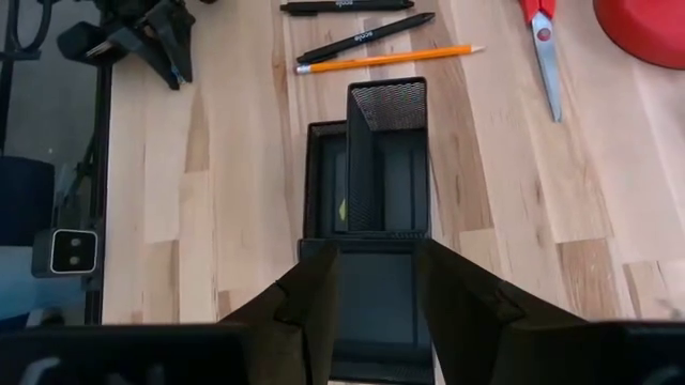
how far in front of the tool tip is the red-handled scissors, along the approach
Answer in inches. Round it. 10 in
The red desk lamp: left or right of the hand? right
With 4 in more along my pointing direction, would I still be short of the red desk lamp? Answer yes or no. yes
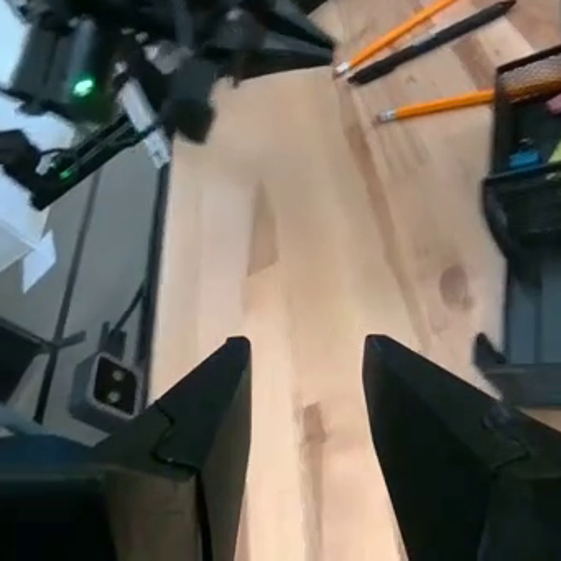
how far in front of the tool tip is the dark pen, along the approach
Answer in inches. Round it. 14 in
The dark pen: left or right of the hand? right
